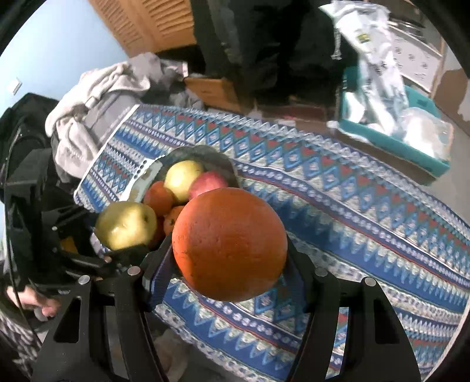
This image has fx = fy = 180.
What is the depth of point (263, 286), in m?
0.08
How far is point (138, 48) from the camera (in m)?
0.70
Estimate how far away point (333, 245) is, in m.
0.22
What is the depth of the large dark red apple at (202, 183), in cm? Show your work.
Real size ≈ 5.1 cm
Edge pixels: (189, 188), (223, 177)
Size in the image = sqrt((223 - 189)^2 + (188 - 177)^2) = 36 px
Distance = focal length * real size / size in the image = 180 * 5.1 / 36 = 25.5 cm
